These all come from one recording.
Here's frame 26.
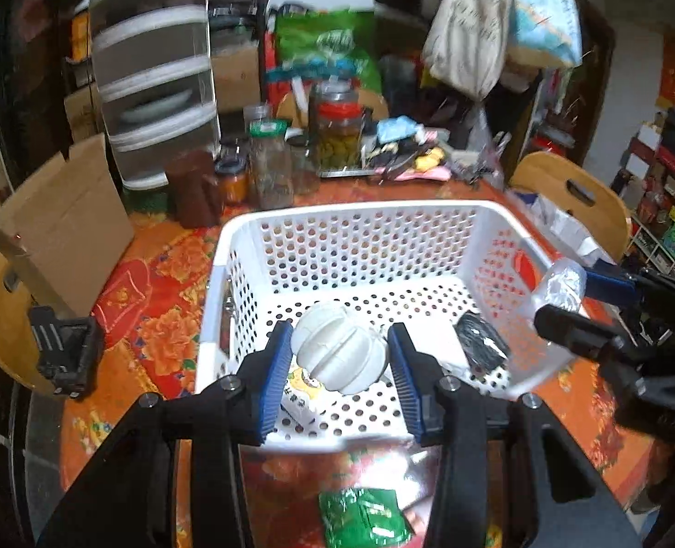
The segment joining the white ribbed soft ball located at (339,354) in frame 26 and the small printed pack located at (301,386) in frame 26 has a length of 6.9 in.
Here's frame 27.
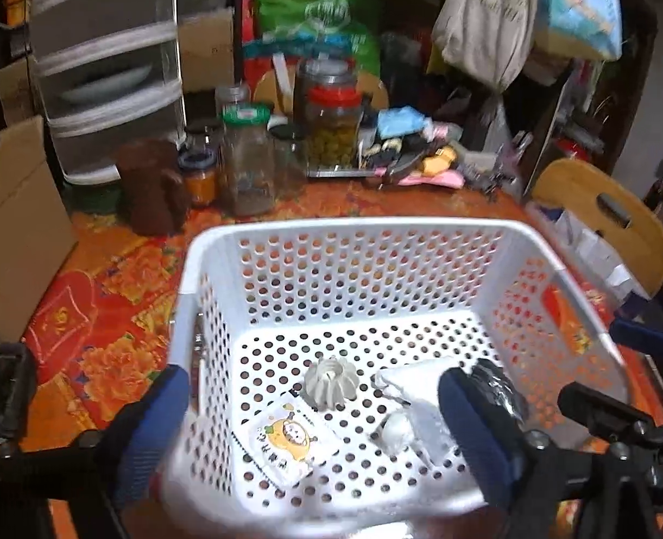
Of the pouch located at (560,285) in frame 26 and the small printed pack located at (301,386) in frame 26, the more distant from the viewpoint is the small printed pack.
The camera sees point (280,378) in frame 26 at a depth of 3.8 in.
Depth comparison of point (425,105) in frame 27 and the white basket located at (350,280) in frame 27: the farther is point (425,105) in frame 27.
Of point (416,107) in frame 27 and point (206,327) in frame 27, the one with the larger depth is point (416,107) in frame 27.
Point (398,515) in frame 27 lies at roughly 4.6 in from the camera.
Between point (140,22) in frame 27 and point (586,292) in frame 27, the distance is 30.4 in.
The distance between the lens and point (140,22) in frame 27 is 11.9 in.
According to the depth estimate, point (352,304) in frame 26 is 13.2 in from the camera.
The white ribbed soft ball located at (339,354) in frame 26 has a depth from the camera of 4.2 in.
